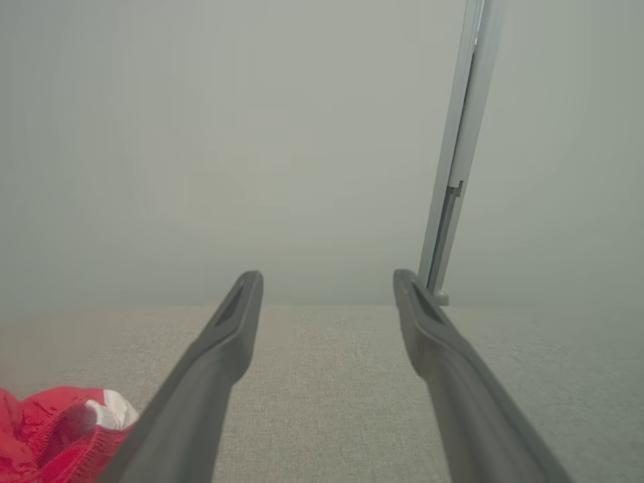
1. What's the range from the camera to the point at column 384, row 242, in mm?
709 mm
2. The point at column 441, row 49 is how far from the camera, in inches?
23.4 in
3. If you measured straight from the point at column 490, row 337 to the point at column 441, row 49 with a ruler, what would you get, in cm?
50.8 cm
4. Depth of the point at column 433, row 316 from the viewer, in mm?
83 mm
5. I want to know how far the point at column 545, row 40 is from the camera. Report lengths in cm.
59.5 cm
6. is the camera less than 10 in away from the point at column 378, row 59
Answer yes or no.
no
